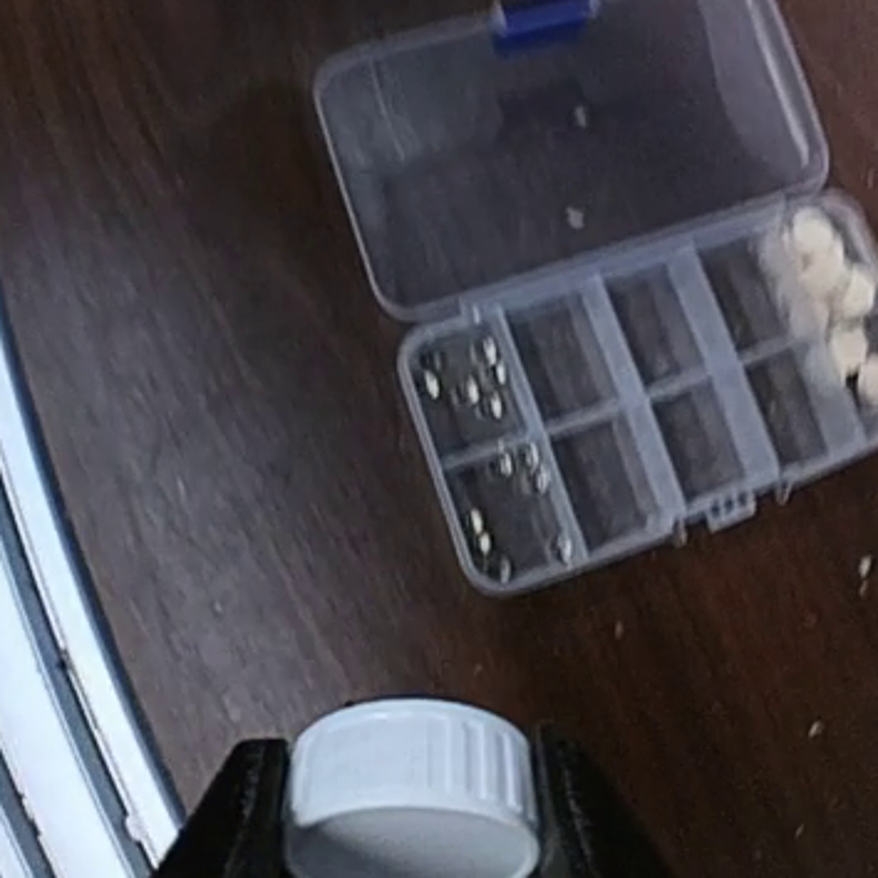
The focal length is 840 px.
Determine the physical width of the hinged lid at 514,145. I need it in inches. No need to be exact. About 3 inches, judging by the image.
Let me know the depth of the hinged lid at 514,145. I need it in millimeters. Close to 226 millimeters.
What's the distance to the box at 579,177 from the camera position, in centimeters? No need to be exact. That's 22 centimeters.
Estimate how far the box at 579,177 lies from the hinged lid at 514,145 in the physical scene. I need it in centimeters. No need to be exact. I'd say 2 centimeters.
